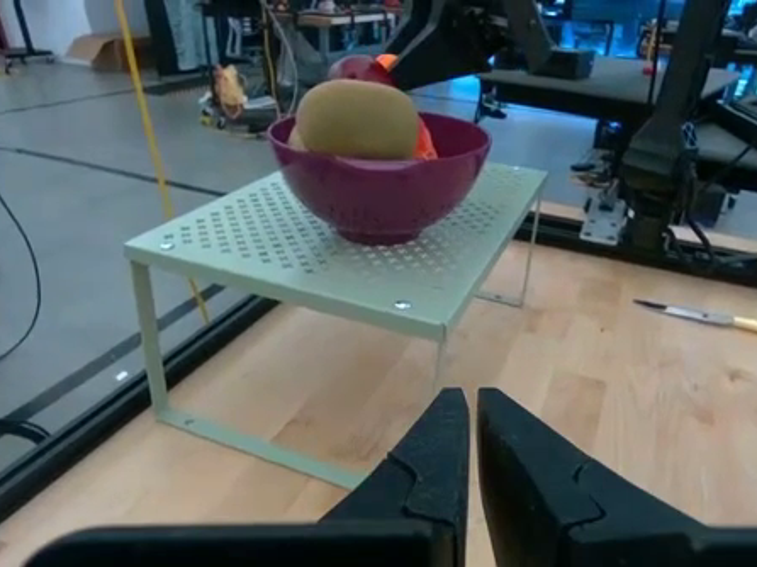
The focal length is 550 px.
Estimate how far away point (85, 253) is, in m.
2.422
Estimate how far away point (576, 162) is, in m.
3.434
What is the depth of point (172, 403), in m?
0.457
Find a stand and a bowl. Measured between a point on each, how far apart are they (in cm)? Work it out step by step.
Stand: at (26, 51), depth ≈ 530.8 cm
Bowl: at (381, 201), depth ≈ 32.7 cm
Gap across the image ≈ 452.8 cm
Depth gap = 530.8 - 32.7 = 498.1 cm
Total distance = √(gap across the image² + depth gap²) = √(452.8² + 498.1²) = 673.2 cm
